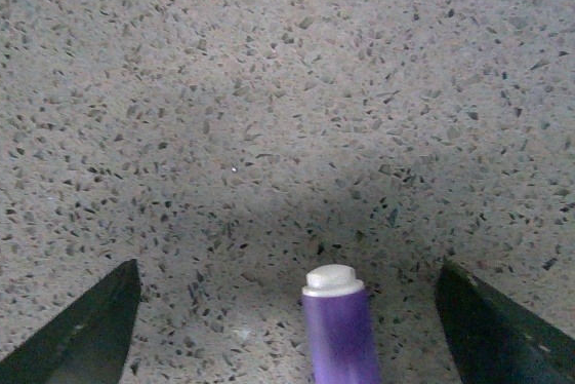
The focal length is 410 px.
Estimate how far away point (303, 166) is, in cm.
11.5
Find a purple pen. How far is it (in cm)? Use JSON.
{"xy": [334, 297], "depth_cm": 9.7}
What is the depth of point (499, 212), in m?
0.107
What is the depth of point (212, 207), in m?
0.117
